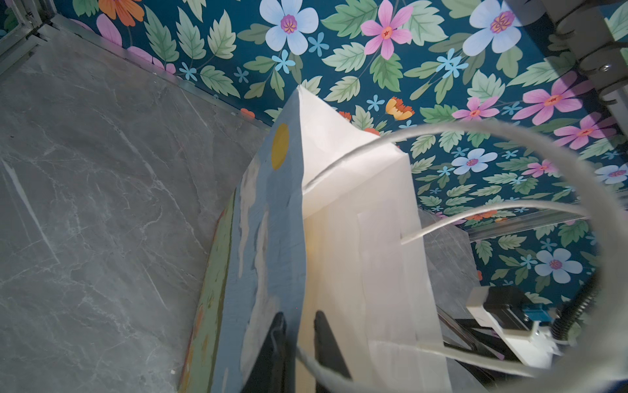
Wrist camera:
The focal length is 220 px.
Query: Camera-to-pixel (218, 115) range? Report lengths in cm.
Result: 42.3
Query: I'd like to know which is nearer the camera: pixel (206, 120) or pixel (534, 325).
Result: pixel (534, 325)
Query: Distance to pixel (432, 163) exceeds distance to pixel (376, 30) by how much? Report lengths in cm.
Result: 21.4
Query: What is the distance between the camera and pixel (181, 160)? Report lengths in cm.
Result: 35.8
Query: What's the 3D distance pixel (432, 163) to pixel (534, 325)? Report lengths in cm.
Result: 40.1
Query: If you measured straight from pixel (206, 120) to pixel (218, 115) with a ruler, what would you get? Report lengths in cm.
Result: 2.8
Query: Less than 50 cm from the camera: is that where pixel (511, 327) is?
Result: yes
